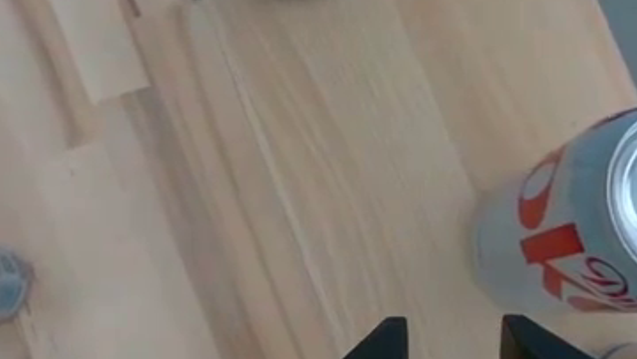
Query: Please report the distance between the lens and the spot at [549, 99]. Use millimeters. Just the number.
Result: 290
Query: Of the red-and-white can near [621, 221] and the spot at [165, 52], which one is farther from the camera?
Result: spot at [165, 52]
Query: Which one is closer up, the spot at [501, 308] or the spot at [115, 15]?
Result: spot at [501, 308]
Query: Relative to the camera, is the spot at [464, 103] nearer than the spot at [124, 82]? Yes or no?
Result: Yes.
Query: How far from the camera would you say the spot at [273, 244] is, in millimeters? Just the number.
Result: 417
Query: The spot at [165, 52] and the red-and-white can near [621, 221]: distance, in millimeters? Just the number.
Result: 367
